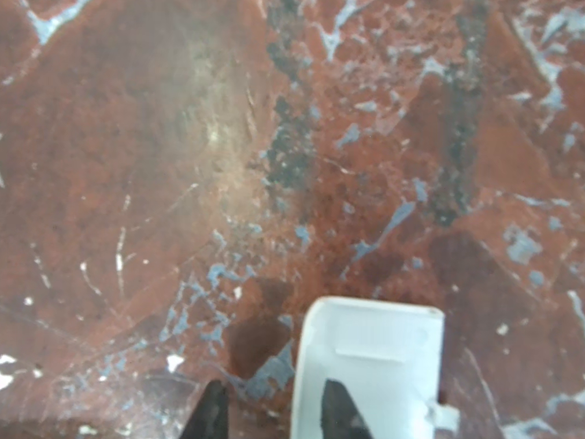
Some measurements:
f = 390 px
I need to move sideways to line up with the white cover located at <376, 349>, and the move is 28 mm to the right.
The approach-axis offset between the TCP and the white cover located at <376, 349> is 7 mm.
